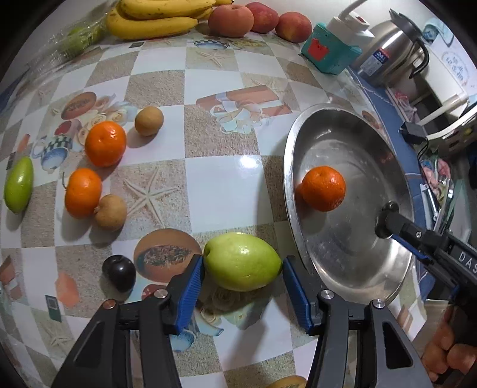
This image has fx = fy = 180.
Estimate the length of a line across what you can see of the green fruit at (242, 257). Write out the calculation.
Real span ~ 3.7 cm
Endpoints: (240, 291), (244, 233)
Span in pixels = sqrt((244 - 240)**2 + (291 - 233)**2) = 58 px
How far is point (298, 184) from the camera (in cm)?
16.0
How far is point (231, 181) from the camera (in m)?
0.148
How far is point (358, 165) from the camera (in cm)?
19.9
